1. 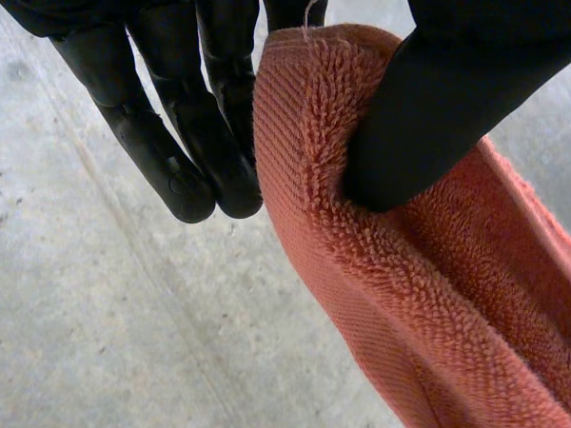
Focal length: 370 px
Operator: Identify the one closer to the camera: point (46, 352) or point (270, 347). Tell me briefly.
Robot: It looks like point (46, 352) is nearer.
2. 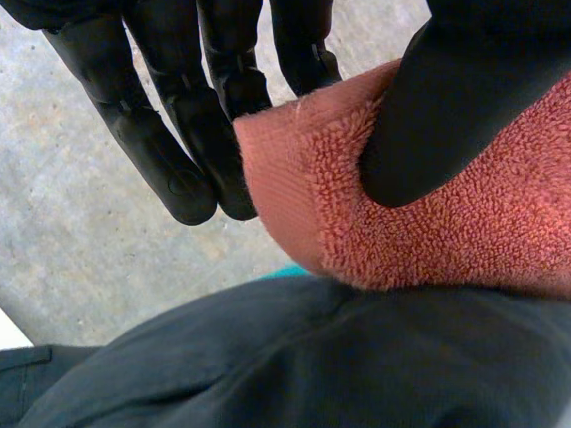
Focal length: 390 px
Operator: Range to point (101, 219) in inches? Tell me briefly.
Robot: It's about 20.1 inches away.
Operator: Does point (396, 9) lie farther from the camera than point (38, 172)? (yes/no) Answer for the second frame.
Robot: yes
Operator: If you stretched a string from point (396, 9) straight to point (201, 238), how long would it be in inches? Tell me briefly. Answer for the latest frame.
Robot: Roughly 17.0 inches.
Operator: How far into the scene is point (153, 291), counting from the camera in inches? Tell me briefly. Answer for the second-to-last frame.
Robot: Its depth is about 27.0 inches.
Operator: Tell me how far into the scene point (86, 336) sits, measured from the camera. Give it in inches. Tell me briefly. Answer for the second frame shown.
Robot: Roughly 20.3 inches.
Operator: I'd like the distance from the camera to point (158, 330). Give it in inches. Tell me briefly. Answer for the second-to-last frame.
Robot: Estimated at 26.5 inches.
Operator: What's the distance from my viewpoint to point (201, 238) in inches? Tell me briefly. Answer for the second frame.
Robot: The depth is 21.0 inches.
